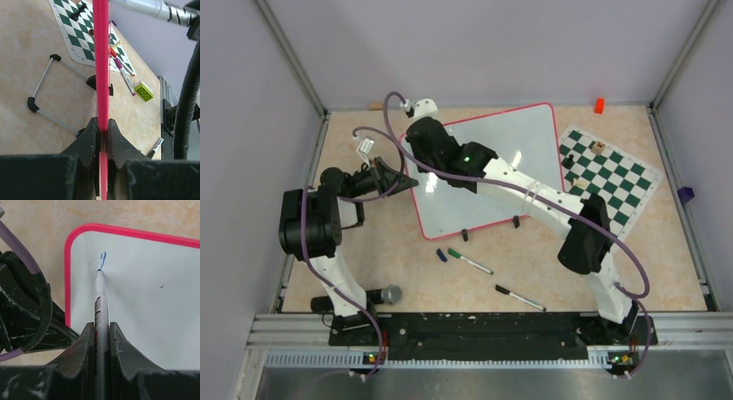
### Is the spot at pixel x=152, y=274 nearer than 30 cm to the camera or not?
Yes

### Is the blue marker at x=100, y=301 nearer than 7.9 cm to the camera or not?
No

### Is the spot at pixel x=181, y=309 nearer than 30 cm to the camera or not?
Yes

### Is the spot at pixel x=99, y=258 nearer than 8 cm to the camera or not?
No

### Is the spot at pixel x=77, y=280 nearer than 10 cm to the camera or not?
No

### Is the spot at pixel x=60, y=270 nearer than 90 cm to the camera or not?
Yes

### I'd like the distance from the camera to the spot at pixel x=116, y=213. Report lengths in centimeters.
42.5 cm

